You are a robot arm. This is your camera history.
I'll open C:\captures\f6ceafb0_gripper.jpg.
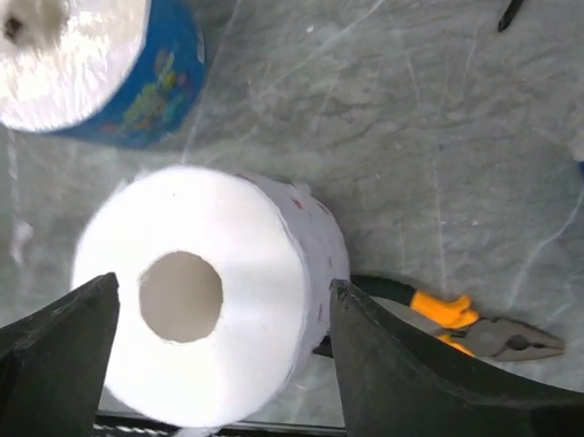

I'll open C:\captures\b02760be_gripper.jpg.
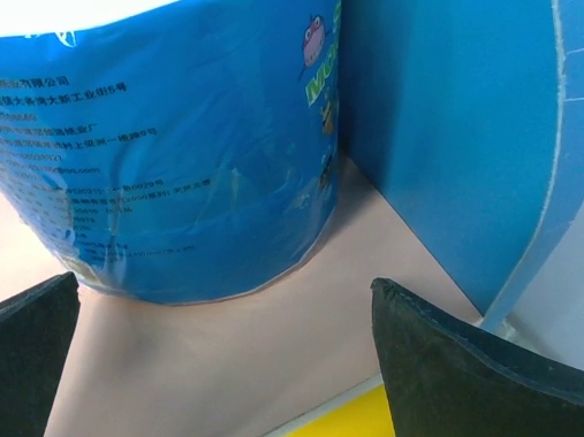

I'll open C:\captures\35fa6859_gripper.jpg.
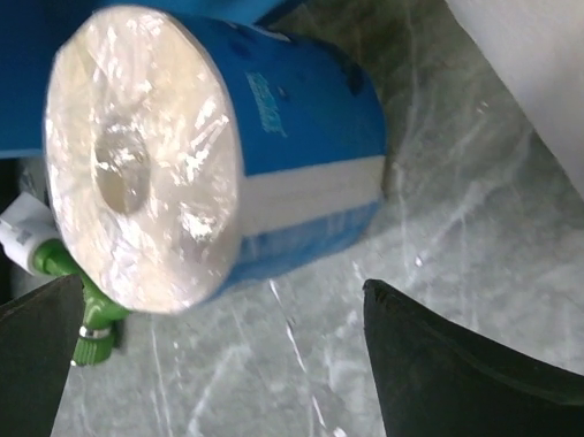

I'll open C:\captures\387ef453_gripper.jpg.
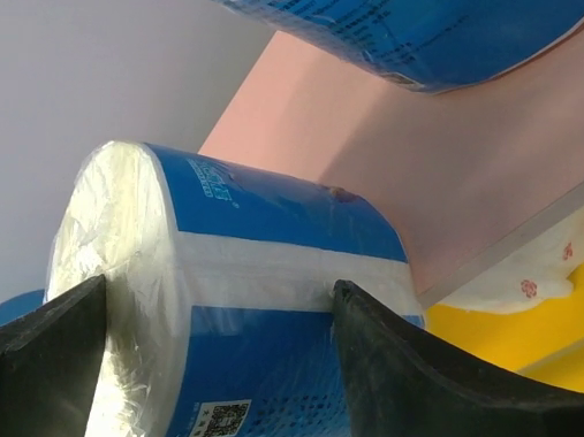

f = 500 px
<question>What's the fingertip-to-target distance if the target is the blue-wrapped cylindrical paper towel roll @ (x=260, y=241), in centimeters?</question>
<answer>about 2.1 centimetres</answer>
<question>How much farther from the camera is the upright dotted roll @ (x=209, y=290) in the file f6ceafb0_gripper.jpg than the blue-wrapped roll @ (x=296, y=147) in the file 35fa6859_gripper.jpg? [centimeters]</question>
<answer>5.2 centimetres</answer>
